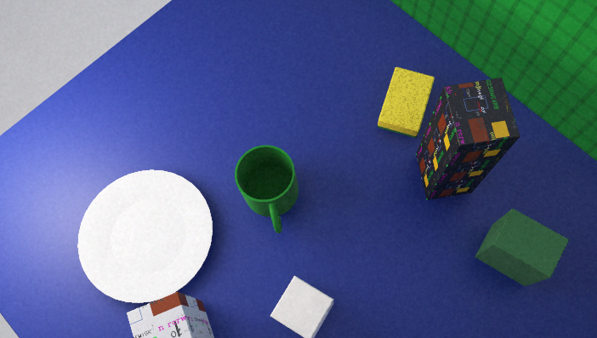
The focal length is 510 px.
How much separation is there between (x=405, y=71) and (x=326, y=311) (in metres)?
0.40

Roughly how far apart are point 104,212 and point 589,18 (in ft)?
2.73

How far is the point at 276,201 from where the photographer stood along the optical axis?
711mm

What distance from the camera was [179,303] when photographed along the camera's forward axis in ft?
2.04

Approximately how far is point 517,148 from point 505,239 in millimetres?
201

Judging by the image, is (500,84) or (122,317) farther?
(122,317)

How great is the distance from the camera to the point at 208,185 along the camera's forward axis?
2.635ft

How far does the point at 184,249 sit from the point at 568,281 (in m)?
0.56

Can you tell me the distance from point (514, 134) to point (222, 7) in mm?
570

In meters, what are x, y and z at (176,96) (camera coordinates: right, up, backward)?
(-0.202, 0.120, -0.860)

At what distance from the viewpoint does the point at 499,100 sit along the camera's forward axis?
58.2 centimetres

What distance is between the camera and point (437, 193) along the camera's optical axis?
2.442ft

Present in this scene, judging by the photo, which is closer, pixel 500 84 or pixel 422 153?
pixel 500 84

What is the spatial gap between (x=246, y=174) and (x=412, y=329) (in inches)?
12.98

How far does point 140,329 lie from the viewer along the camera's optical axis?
61.5cm

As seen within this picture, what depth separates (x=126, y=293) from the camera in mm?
739

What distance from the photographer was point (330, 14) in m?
0.90

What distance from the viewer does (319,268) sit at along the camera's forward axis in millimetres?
747

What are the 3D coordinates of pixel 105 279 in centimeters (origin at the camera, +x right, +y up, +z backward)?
(-27.9, -16.0, -74.9)

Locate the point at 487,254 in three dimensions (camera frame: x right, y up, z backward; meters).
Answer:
(0.262, -0.119, -0.696)
